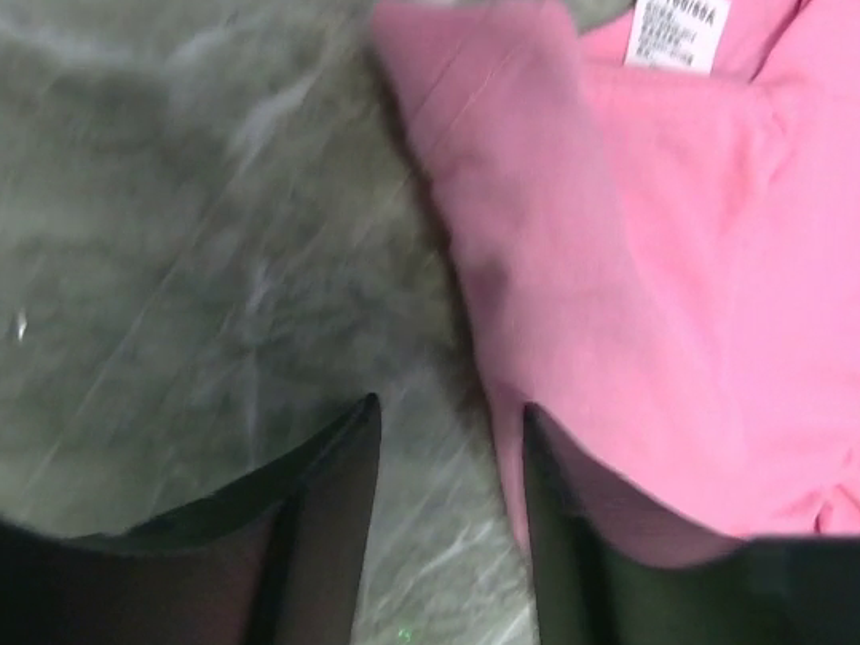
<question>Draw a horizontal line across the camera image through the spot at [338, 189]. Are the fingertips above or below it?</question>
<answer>below</answer>
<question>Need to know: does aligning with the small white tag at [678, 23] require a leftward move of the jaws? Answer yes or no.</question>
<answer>no</answer>
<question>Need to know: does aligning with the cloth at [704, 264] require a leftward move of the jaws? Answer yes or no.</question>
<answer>no</answer>
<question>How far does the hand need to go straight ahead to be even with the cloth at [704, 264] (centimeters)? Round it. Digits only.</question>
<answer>5</answer>
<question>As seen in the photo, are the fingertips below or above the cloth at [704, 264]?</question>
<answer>below</answer>
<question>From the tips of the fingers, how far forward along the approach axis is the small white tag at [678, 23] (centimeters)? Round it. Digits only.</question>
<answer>9</answer>
